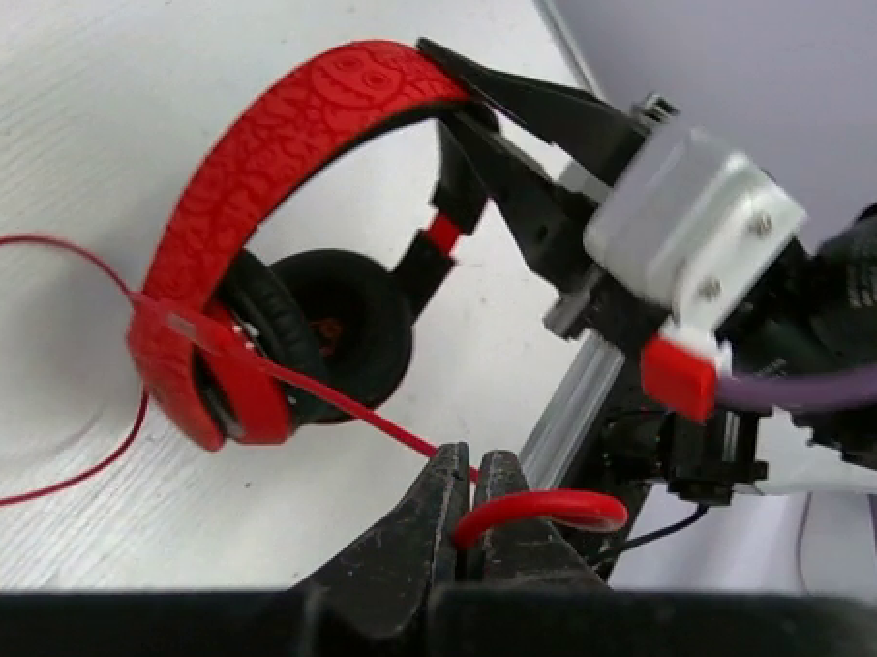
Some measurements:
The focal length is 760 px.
How much does the headphones at (330, 314) measure along its longest side?
1: 15 in
2: 7 in
3: 31 in
4: 65 in
2
what depth is the headphones at (330, 314) at
1: 66 in
2: 13 in
3: 38 in
4: 22 in
2
